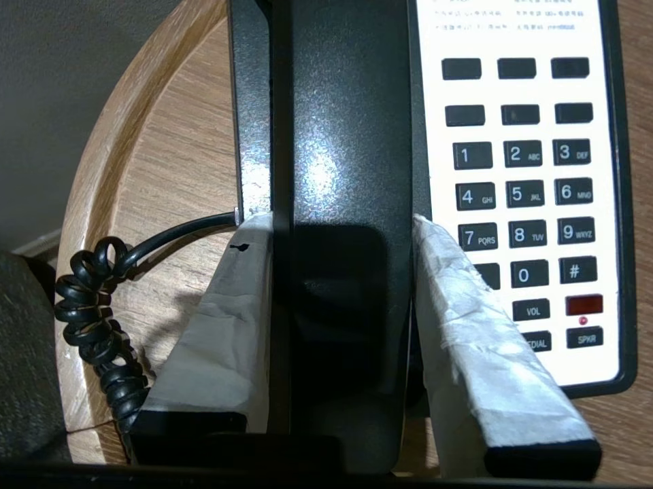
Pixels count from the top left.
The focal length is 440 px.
The camera's distance to the spot at (131, 170) comes out to 18.8 centimeters.
Between the spot at (397, 173) and the spot at (645, 50), the more distant from the lens is the spot at (645, 50).
The spot at (613, 425) is at a depth of 21.9 centimeters.
The camera depth at the spot at (606, 399) is 21.8 centimeters.
Between the spot at (372, 212) and the spot at (605, 96), the one more in the foreground is the spot at (372, 212).
The vector from the spot at (606, 399) to the spot at (131, 170) has a length of 24.6 centimeters.
The actual distance between the spot at (372, 212) and the spot at (645, 50) is close to 21.8 centimeters.
